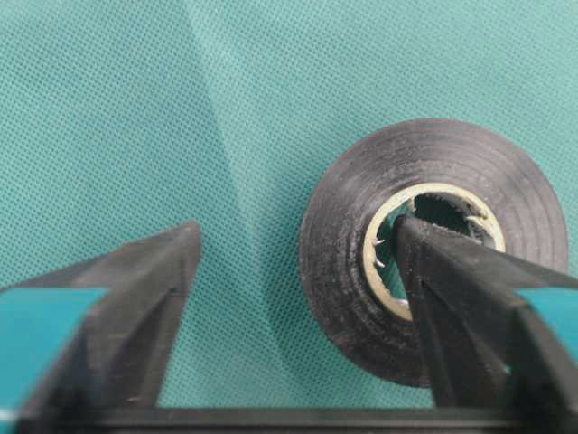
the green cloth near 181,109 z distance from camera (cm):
16.6
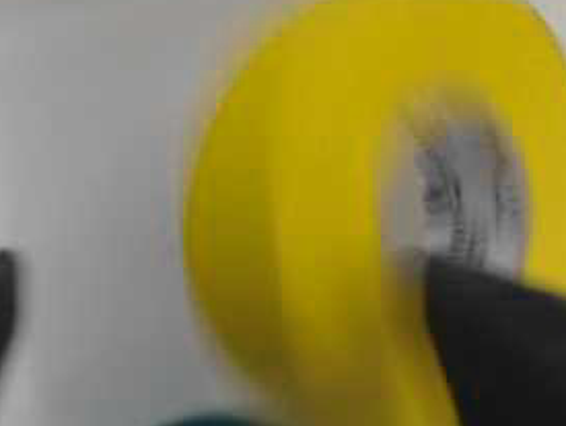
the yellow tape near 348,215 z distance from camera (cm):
16.4
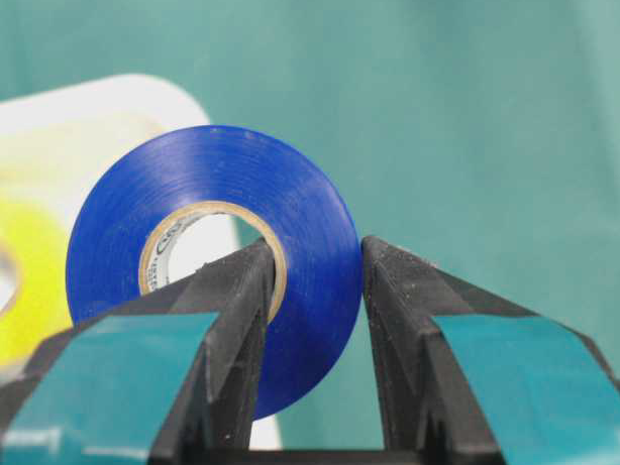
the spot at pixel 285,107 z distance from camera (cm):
27.4
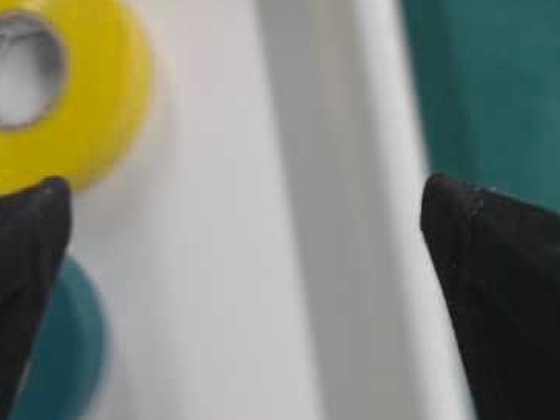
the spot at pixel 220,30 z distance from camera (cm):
28.9
